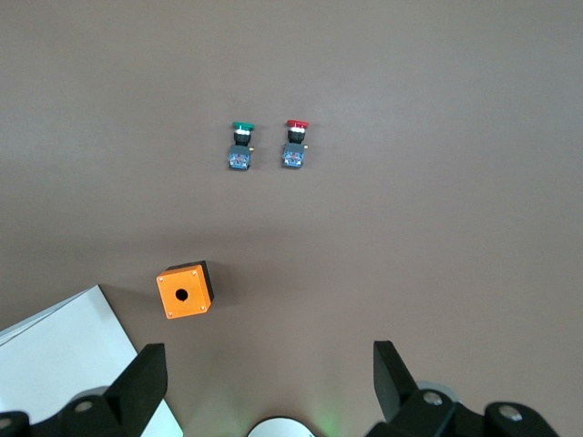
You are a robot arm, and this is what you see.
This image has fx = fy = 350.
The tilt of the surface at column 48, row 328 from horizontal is 87°.
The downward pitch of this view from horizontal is 81°.
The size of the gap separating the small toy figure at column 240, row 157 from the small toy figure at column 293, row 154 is 5cm.
